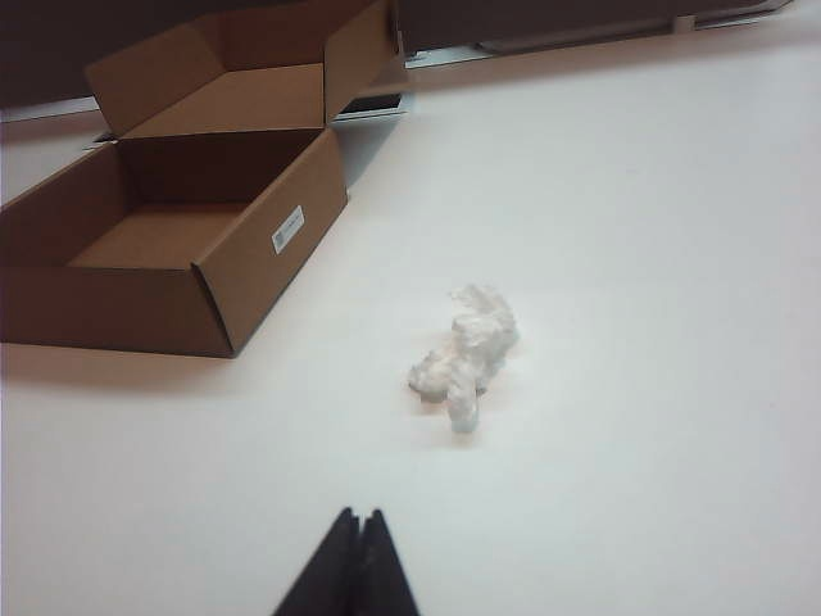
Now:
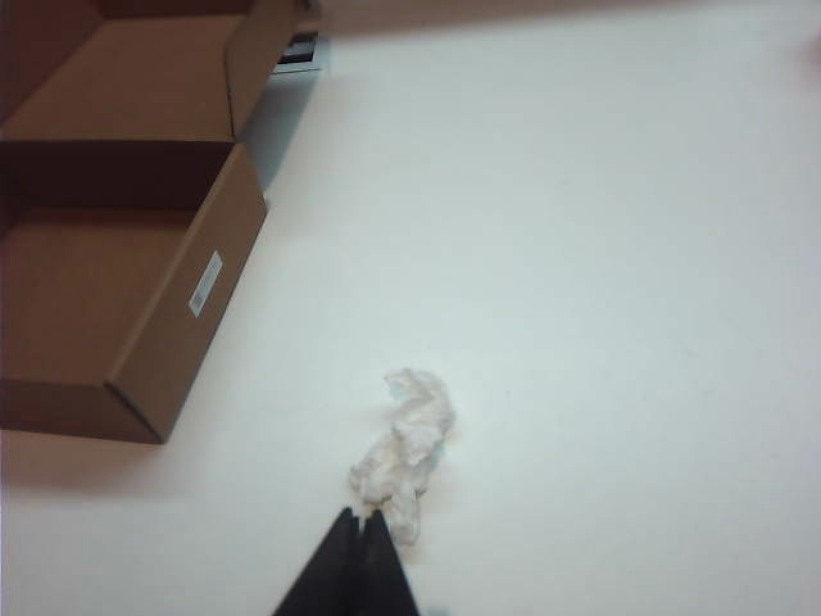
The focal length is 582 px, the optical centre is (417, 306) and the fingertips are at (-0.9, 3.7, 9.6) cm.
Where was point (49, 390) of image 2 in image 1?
[140, 279]
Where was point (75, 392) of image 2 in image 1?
[163, 278]
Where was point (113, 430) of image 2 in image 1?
[189, 336]
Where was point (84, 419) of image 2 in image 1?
[166, 322]
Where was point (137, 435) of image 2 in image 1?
[212, 343]
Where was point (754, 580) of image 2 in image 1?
out of view
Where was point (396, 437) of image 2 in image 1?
[456, 331]
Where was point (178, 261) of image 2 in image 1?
[267, 195]
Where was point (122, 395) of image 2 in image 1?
[205, 281]
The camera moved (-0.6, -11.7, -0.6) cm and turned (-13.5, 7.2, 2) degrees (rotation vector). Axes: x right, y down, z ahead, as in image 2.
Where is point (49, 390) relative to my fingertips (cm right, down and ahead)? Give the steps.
Match in image 1: (140, 279)
Lens distortion: small
Without the rotation = (140, 279) rotated by (13.5, -7.2, -2) degrees = (27, 142)
Disparity in y = 142 - 390 = -248 px
Pixels from centre = 142 - 306 = -164 px
Depth = (focal length · move down - pixels from centre · move ahead) / disparity = (582 · (-11.7) - (-164) · (-0.6)) / (-248) = (-6809.4 - 98.4) / (-248) = -6907.8 / (-248) = 27.9 cm
Right of the camera = (x - centre x) · depth / focal length = (49 - 417) · 27.9 / 582 = -17.6 cm
Down from the camera = (y - centre y) · depth / focal length = (390 - 306) · 27.9 / 582 = 4.0 cm
Offset = (right, down, depth) - fingertips = (-17.6, 4.0, 27.9) - (-0.9, 3.7, 9.6) = (-16.7, 0.3, 18.3) cm
Is that point where the fingertips would close? no
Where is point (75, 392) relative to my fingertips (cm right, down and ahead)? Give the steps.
Match in image 1: (163, 278)
Lens distortion: small
Without the rotation = (163, 278) rotated by (13.5, -7.2, -2) degrees = (54, 141)
Disparity in y = 141 - 392 = -251 px
Pixels from centre = 141 - 306 = -165 px
Depth = (focal length · move down - pixels from centre · move ahead) / disparity = (582 · (-11.7) - (-165) · (-0.6)) / (-251) = (-6809.4 - 99) / (-251) = -6908.4 / (-251) = 27.5 cm
Right of the camera = (x - centre x) · depth / focal length = (75 - 417) · 27.5 / 582 = -16.2 cm
Down from the camera = (y - centre y) · depth / focal length = (392 - 306) · 27.5 / 582 = 4.1 cm
Offset = (right, down, depth) - fingertips = (-16.2, 4.1, 27.5) - (-0.9, 3.7, 9.6) = (-15.3, 0.4, 17.9) cm
Is that point where the fingertips would close? no
